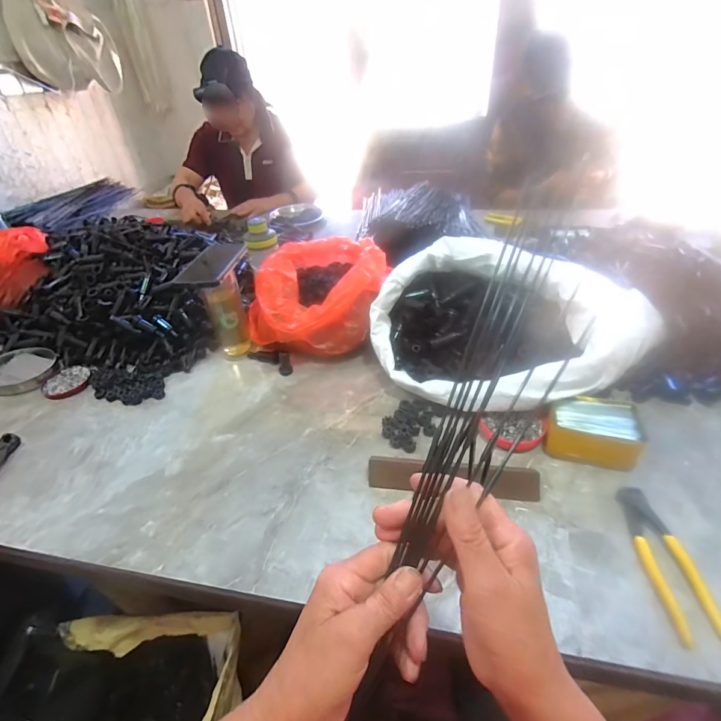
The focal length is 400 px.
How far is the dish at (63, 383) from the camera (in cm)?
74.1
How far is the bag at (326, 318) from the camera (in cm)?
78.9
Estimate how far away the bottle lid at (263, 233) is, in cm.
83.7
